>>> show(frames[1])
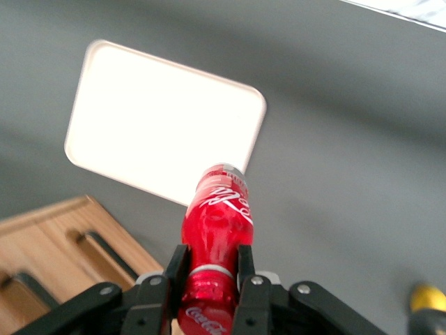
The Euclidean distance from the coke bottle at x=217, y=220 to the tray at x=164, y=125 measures 43.5 cm.
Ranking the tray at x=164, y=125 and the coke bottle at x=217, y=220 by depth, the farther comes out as the tray.
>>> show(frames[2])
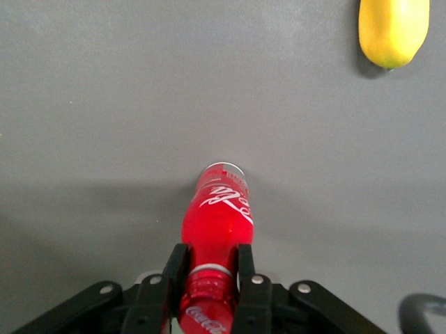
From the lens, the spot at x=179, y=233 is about 30.6 cm away.
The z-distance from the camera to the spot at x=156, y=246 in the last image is 30.9 cm.
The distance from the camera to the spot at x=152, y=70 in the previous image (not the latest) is 54.6 cm.
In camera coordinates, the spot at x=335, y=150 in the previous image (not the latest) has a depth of 53.2 cm.
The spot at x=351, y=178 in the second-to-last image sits 53.5 cm from the camera.
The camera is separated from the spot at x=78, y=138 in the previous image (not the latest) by 57.5 cm.
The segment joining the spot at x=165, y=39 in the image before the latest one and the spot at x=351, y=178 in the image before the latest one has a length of 46.7 cm.
